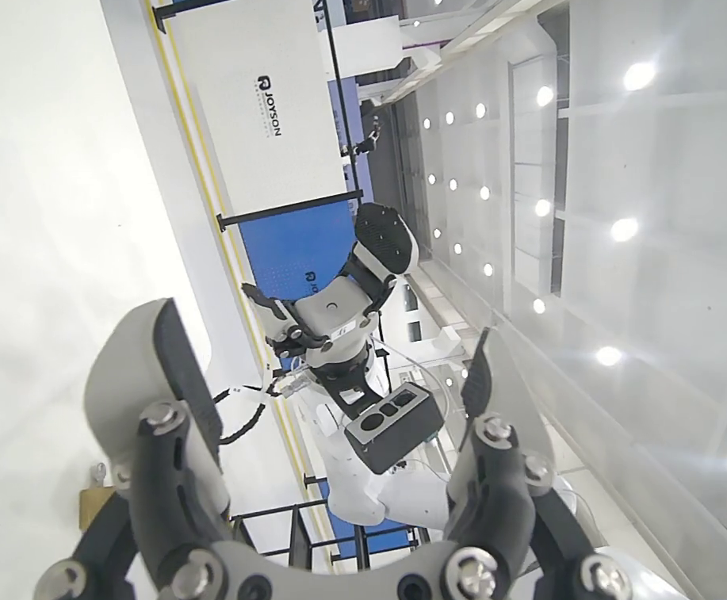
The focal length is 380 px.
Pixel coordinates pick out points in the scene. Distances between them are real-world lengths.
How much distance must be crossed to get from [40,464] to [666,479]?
5.964m

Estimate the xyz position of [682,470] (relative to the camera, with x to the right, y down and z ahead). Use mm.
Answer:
(3677, 1946, 4163)

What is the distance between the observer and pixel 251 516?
217.7cm

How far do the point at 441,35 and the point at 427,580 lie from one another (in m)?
7.161

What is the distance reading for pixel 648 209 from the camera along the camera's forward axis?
413.5cm

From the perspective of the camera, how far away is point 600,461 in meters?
5.218

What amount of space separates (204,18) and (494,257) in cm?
558.2

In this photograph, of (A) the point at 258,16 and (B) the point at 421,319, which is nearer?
(A) the point at 258,16

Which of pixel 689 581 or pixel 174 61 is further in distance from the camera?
pixel 689 581

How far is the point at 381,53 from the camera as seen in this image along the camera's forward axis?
562.6 cm

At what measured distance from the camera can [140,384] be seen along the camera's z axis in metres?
0.088

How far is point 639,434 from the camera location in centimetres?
464.3

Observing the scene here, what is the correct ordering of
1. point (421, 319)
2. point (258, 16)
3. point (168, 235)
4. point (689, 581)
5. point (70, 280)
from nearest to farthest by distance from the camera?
point (70, 280)
point (168, 235)
point (258, 16)
point (689, 581)
point (421, 319)

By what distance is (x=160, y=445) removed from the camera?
0.076m

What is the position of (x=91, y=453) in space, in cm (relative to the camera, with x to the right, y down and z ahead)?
(-25.4, 14.3, 32.4)

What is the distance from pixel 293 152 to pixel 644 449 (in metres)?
5.272

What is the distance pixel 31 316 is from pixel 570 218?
5.833 meters

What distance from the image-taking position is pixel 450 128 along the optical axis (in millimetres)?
7298

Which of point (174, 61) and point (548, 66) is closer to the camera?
point (174, 61)

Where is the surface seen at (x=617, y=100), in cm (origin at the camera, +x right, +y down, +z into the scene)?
(275.9, -217.3, 425.7)

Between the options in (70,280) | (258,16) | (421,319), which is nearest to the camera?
(70,280)

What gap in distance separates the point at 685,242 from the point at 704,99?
130.4 centimetres

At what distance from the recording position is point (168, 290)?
55.4cm
